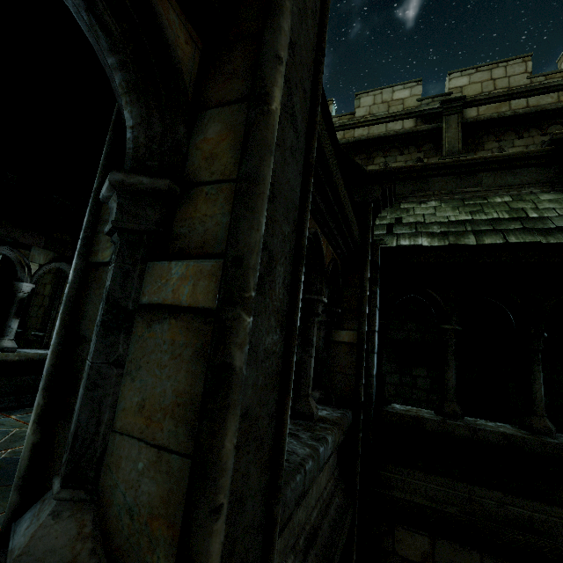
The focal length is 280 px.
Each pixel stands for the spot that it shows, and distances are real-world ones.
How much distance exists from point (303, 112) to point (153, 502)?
1.55 m

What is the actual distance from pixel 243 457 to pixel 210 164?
98cm

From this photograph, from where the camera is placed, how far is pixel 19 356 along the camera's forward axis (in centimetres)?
502

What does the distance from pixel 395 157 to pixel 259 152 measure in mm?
10265

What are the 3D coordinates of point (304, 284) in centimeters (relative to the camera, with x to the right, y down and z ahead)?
(25, 3, 307)

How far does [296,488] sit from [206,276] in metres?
1.43

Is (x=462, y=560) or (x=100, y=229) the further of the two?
(x=462, y=560)

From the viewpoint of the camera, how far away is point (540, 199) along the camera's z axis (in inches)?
178

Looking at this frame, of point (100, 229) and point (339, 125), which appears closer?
point (100, 229)

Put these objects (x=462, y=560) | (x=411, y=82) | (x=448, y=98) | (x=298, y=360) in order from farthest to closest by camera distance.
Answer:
(x=411, y=82), (x=448, y=98), (x=462, y=560), (x=298, y=360)

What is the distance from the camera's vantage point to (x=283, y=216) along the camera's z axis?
3.63 ft

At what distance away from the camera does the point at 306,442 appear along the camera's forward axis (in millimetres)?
2195

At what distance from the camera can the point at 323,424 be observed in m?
2.73

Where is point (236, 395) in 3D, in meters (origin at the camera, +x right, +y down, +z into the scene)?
(-0.12, 0.30, 0.75)

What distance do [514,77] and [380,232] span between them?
842 centimetres

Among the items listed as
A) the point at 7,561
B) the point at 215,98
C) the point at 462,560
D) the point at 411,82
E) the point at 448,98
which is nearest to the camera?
the point at 7,561

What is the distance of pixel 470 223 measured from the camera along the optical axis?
14.4 feet

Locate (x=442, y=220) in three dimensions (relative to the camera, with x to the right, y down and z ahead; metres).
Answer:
(2.65, -1.01, 4.65)

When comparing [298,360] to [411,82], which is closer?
[298,360]

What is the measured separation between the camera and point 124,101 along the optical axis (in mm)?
1027

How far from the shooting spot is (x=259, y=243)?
2.77ft

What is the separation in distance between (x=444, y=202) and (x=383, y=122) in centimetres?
612

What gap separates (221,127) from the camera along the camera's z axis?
40.4 inches
